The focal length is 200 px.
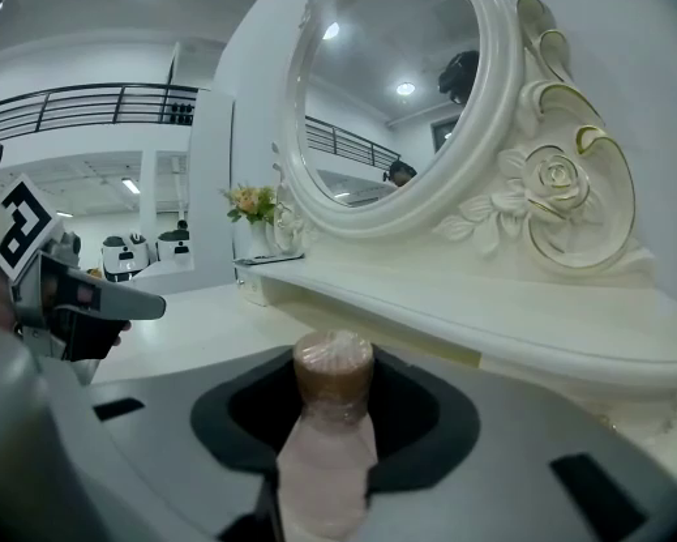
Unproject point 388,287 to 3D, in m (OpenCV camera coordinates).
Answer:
(0.051, 0.018, 0.199)

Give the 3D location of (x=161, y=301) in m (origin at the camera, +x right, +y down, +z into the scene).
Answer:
(-0.183, 0.035, 0.164)

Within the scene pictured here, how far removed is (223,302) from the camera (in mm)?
434

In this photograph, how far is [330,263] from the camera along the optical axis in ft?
1.241

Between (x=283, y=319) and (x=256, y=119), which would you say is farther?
(x=256, y=119)

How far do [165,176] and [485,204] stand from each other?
14.328 feet

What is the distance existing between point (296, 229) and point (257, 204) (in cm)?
17.7

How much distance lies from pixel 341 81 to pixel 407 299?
17.96 inches

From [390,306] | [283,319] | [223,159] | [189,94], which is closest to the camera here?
[390,306]

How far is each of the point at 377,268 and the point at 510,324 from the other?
0.209 metres

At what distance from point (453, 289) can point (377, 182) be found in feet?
0.684

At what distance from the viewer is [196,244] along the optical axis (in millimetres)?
948

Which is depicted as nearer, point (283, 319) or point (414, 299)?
point (414, 299)

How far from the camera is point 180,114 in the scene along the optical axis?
2.103m

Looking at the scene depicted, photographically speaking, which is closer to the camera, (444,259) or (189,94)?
(444,259)

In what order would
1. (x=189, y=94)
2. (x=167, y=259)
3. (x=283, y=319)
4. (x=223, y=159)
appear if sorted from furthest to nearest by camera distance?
(x=189, y=94), (x=167, y=259), (x=223, y=159), (x=283, y=319)

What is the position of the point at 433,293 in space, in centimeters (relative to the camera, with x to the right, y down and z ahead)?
(8.6, 2.1, 16.9)

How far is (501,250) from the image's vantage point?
167 mm

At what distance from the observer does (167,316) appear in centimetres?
33.7

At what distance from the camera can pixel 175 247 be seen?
1777 mm

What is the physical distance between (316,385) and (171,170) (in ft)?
14.411

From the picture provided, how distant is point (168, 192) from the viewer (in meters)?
2.724

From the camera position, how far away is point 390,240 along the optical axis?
0.270m
